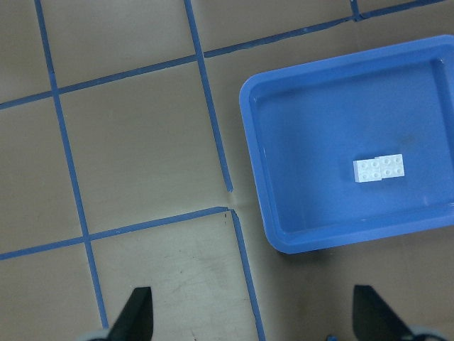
[INFO] claw tip to the block near (366, 170) distance: 37.2 centimeters.
